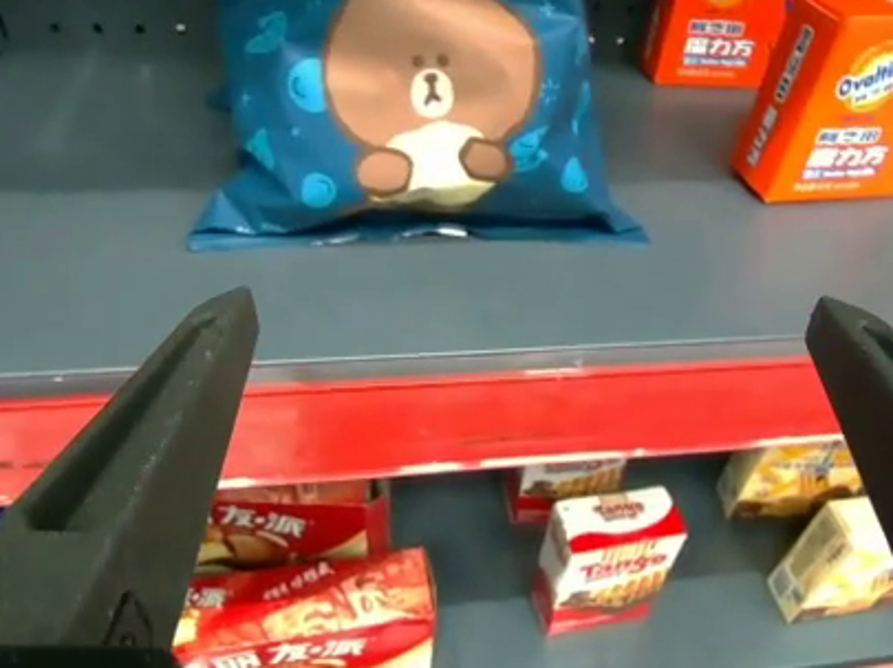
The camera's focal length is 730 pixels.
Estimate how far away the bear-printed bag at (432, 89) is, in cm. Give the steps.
Real size ≈ 15.8 cm
Edges: (228, 95), (590, 86)
Size in the image = √((590 − 228)² + (95 − 86)²) = 362 px
Depth = focal length × real size ÷ size in the image = 730 × 15.8 ÷ 362 = 31.9 cm
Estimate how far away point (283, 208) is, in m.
0.321
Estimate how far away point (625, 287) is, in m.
0.345
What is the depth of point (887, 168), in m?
0.411
